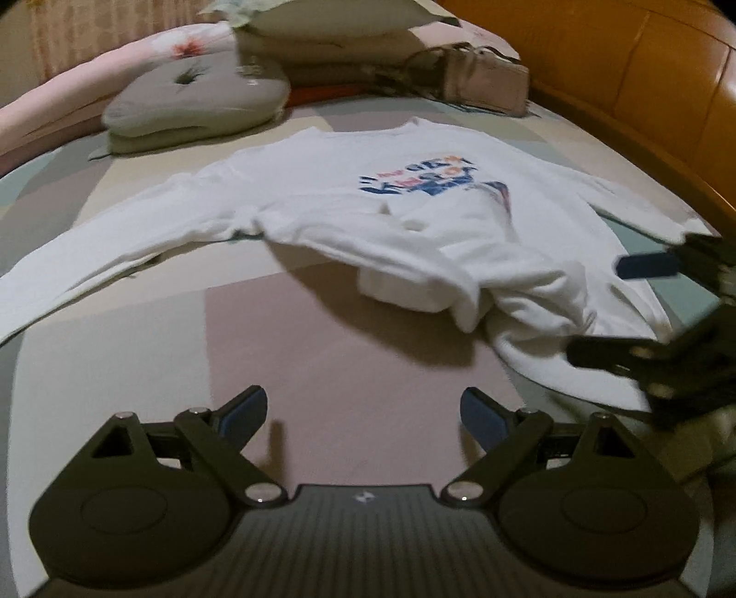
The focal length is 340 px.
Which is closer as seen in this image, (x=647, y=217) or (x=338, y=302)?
(x=338, y=302)

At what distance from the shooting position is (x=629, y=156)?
0.596m

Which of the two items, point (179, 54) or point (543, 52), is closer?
point (179, 54)

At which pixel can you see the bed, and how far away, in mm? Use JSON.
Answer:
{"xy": [322, 368], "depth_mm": 192}

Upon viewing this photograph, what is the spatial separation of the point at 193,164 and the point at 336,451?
0.378 meters

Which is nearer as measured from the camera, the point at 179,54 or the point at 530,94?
the point at 179,54

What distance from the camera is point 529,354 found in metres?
0.195

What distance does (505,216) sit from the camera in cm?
22.0

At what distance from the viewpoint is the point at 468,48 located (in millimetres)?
561

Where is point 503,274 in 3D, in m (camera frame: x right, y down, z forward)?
(0.075, -0.020, 0.177)

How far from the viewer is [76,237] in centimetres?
24.8

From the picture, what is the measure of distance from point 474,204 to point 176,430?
0.205 metres

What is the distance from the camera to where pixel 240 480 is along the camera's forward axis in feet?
0.206

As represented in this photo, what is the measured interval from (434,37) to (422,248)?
787 mm

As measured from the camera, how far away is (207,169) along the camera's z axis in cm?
34.2

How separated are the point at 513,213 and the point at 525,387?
0.190 meters

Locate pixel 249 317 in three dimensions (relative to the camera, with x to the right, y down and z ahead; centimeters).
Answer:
(-7.5, 0.4, 21.2)

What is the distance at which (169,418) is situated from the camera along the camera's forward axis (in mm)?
159
